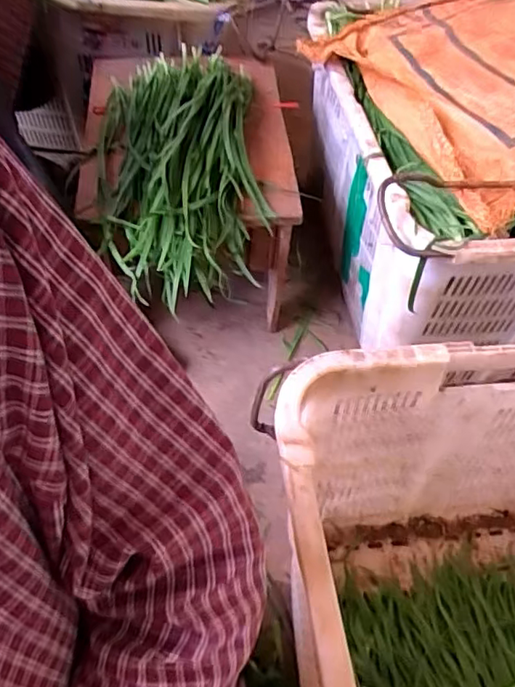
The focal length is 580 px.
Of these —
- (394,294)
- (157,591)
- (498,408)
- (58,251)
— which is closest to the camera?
(58,251)

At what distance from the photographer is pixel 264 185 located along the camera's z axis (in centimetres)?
88.4

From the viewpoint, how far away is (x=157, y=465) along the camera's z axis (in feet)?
0.976

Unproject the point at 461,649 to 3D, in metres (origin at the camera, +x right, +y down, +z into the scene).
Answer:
(0.246, 0.369, 0.695)

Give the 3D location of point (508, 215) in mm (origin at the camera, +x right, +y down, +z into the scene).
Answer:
(309, -157, 720)

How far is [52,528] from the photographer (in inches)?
10.02

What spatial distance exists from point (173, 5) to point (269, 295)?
56.9cm

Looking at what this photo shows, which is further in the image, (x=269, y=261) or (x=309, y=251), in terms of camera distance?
(x=309, y=251)

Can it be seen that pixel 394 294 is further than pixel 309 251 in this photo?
No

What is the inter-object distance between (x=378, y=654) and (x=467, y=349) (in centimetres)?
38.7

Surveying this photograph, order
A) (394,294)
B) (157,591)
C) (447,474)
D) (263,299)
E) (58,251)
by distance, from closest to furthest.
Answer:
1. (58,251)
2. (157,591)
3. (447,474)
4. (394,294)
5. (263,299)

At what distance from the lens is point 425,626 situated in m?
0.725

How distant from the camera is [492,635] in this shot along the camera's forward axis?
0.706m

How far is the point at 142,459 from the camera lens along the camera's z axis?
290 mm

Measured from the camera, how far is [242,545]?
0.324 m

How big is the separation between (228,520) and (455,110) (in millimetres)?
726

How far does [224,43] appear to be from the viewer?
42.82 inches

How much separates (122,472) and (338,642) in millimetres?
232

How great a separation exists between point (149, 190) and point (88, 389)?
0.640m

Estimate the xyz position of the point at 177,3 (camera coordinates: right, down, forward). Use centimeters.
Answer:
(-14.8, -62.8, 108.5)

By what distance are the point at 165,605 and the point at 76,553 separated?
67 millimetres

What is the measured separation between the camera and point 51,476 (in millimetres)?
237

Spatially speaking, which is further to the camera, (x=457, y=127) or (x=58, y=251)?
(x=457, y=127)
